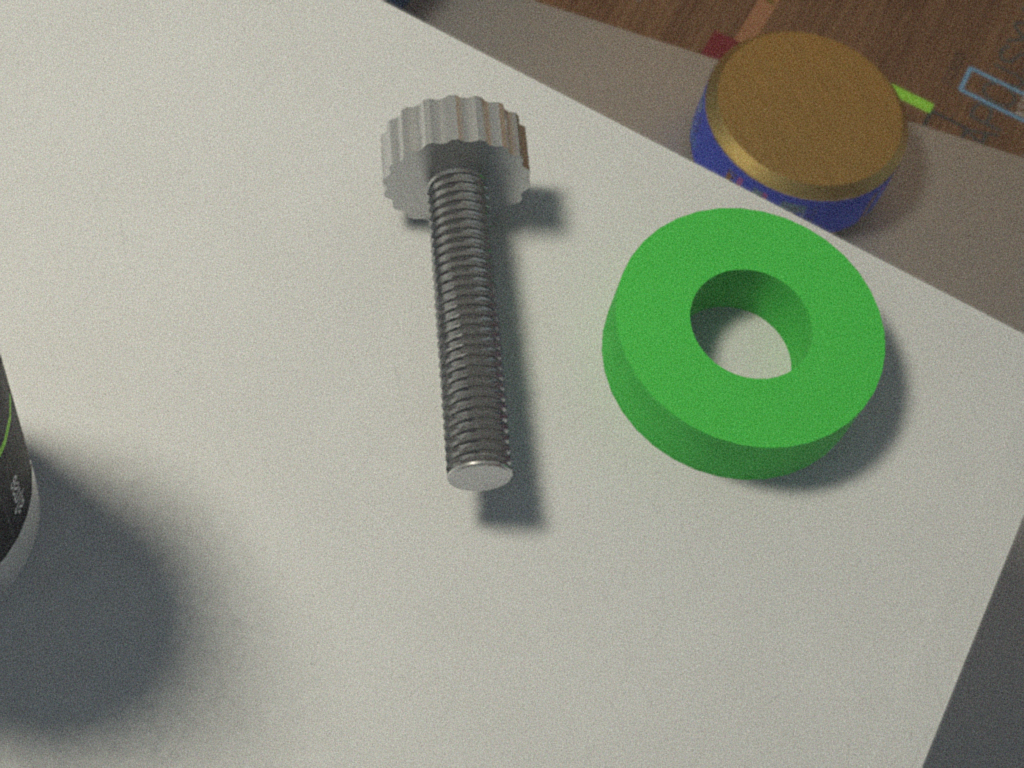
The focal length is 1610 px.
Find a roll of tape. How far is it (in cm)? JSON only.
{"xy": [719, 401], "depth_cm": 39.4}
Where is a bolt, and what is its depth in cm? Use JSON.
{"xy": [459, 191], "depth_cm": 40.3}
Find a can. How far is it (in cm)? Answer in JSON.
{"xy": [801, 126], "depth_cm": 64.4}
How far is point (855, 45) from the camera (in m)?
0.716
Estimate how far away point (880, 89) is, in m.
0.659
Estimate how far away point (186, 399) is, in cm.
39.5
